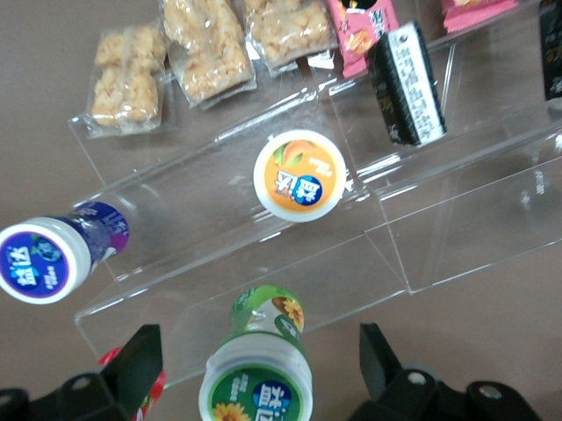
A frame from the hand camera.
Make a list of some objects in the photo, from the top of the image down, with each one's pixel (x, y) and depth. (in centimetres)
- pink snack packet: [359, 24], 27.4 cm
- black snack packet: [399, 67], 21.1 cm

